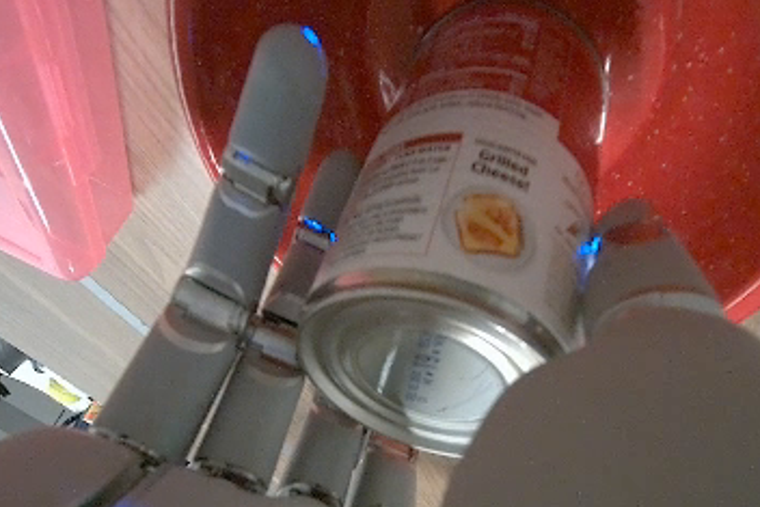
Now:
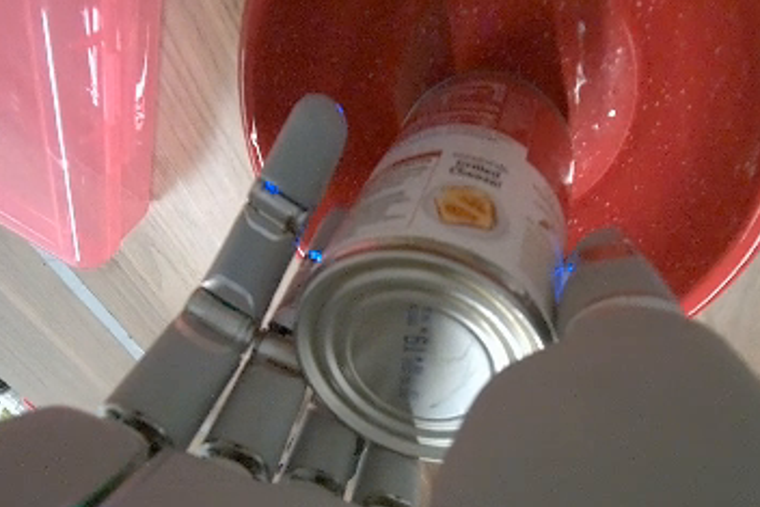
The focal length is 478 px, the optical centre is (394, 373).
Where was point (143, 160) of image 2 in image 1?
[116, 160]
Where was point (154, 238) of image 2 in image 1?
[147, 232]
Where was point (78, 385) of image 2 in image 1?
[103, 365]
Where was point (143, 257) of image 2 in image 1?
[141, 251]
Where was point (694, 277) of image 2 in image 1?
[729, 286]
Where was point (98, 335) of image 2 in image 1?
[113, 322]
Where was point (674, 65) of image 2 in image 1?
[711, 16]
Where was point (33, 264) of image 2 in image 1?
hidden
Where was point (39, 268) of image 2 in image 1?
hidden
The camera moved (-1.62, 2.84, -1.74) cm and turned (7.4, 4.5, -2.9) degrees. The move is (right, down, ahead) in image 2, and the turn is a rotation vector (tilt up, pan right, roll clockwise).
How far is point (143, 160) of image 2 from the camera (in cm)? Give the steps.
In image 1: (116, 160)
Lens distortion: small, but non-square pixels can throw off triangulation
Depth by eye ≈ 23.1 cm
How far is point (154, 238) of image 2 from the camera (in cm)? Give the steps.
In image 1: (147, 232)
Lens distortion: small, but non-square pixels can throw off triangulation
Depth by eye ≈ 29.3 cm
